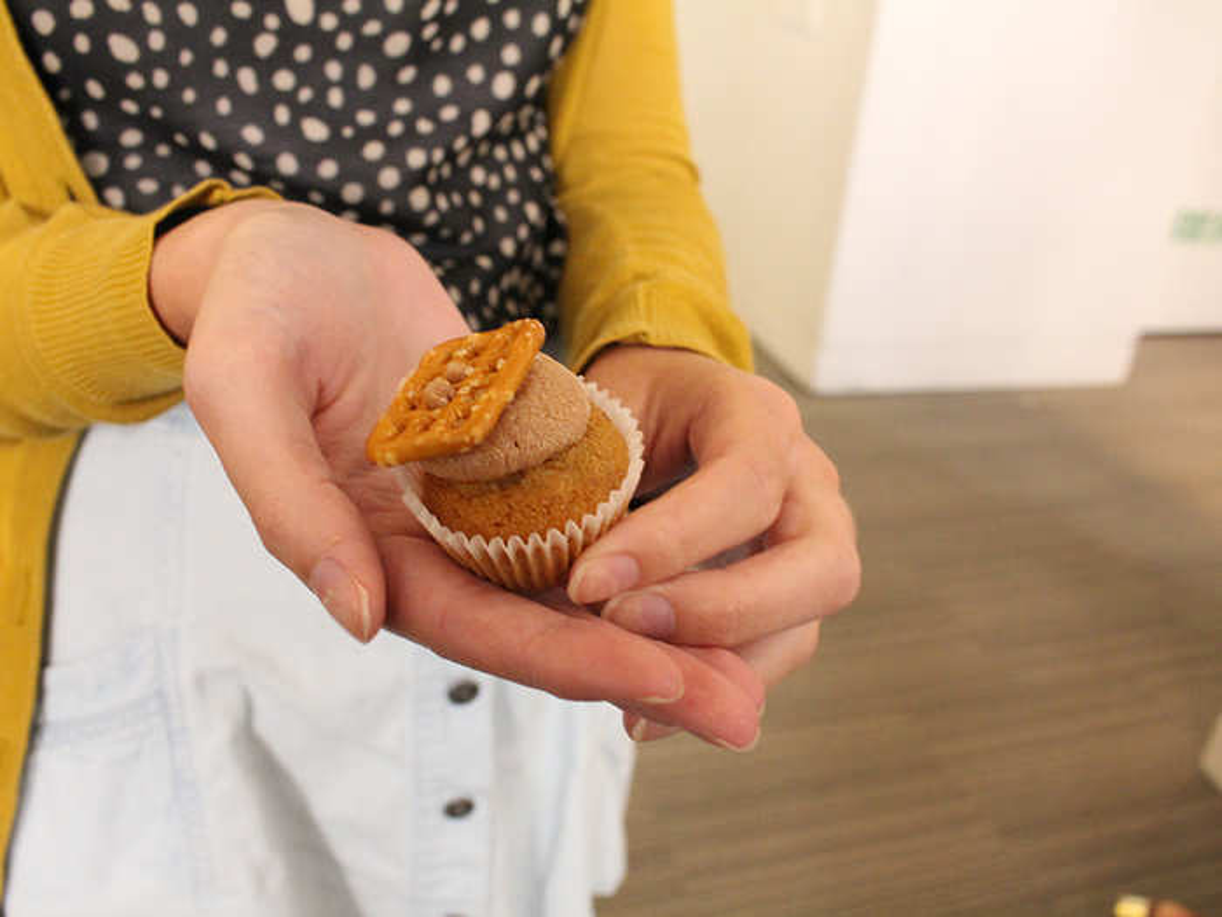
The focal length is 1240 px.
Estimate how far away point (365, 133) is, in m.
0.257
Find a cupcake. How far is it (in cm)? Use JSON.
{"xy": [510, 456], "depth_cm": 21.8}
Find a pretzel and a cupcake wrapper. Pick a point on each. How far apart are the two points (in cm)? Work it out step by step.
Pretzel: at (454, 395), depth ≈ 21.0 cm
Cupcake wrapper: at (550, 544), depth ≈ 22.8 cm
Offset in the image plane ≈ 3.1 cm
Depth offset = 22.8 - 21.0 = 1.8 cm
Distance = √(offset in the image plane² + depth offset²) = √(3.1² + 1.8²) = 3.6 cm
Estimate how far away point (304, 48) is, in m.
0.251
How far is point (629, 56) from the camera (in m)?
0.295
